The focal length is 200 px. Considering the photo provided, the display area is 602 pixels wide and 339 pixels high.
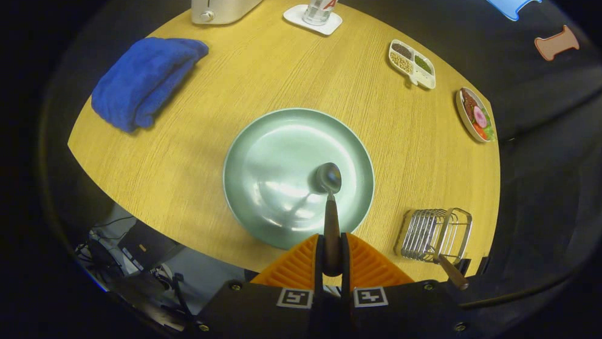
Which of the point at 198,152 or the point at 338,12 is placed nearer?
the point at 198,152

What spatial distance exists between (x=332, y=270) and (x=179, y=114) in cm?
29.8

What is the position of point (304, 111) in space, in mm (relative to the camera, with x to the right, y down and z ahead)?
(2, -92, 263)

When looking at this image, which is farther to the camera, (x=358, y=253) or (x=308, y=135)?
(x=308, y=135)

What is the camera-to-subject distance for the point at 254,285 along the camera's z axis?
7.5 cm

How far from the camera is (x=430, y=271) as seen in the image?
0.958 feet

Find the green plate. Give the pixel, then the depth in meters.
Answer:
[256,176], 0.253 meters

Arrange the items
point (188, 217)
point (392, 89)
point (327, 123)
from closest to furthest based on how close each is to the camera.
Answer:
1. point (188, 217)
2. point (327, 123)
3. point (392, 89)

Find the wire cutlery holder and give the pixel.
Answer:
(435,234)

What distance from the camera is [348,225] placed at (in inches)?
10.20

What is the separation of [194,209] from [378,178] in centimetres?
28.8

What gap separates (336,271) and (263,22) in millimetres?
511

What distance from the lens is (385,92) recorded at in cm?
35.4

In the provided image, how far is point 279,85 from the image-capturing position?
297mm

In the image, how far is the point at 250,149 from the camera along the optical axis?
0.252 meters

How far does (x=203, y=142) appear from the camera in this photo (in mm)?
250

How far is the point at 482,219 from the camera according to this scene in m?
0.361

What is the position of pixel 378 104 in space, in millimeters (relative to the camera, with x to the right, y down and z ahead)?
(149, -145, 342)

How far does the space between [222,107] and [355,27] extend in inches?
17.44
